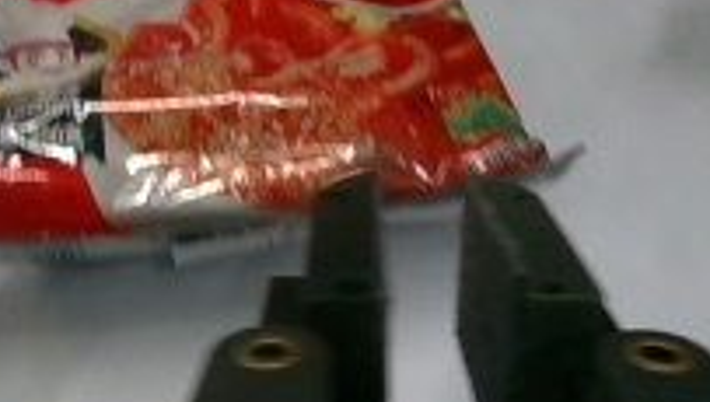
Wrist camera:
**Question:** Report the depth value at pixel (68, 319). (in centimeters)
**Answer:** 17.9

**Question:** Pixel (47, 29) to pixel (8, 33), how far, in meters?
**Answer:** 0.009

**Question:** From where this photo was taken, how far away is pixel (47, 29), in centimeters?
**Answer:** 19.4

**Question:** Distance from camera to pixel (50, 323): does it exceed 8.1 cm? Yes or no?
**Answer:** Yes

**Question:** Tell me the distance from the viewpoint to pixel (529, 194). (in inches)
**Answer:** 4.3

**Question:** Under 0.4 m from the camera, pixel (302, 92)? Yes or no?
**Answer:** Yes

